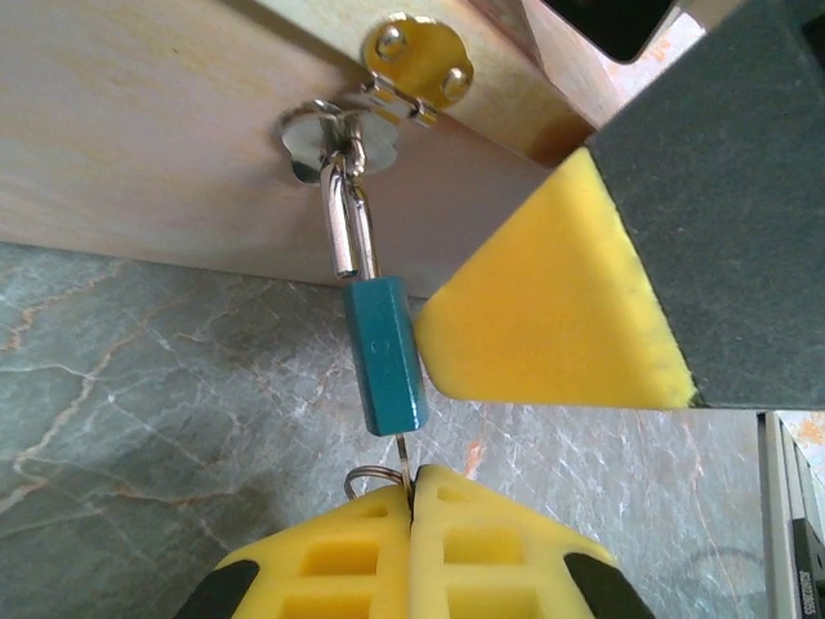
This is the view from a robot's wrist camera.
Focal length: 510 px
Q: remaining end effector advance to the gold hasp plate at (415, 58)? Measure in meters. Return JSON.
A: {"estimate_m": 0.007}
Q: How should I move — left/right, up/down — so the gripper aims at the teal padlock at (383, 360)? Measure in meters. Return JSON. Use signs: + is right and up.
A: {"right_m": -0.005, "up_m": 0.029}
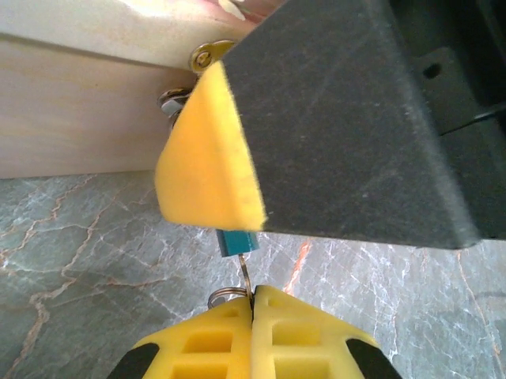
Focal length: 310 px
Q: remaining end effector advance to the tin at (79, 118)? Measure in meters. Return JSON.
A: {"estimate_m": 0.022}
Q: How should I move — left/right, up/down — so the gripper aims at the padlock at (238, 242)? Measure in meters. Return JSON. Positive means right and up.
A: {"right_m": -0.004, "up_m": 0.023}
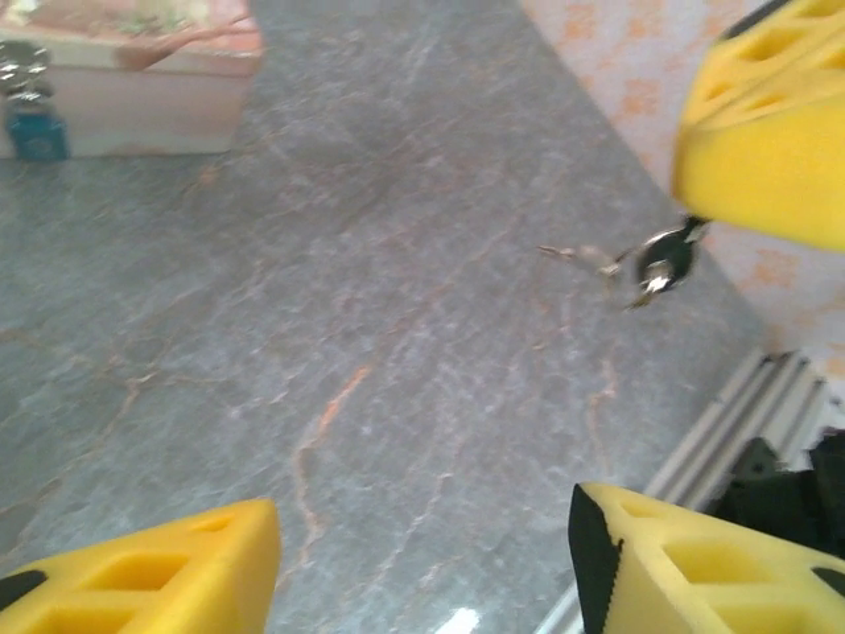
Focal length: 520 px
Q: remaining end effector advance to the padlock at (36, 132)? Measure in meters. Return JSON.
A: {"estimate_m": 0.215}
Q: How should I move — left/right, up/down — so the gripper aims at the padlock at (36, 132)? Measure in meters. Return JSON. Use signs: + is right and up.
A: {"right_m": -0.205, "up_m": 0.042}
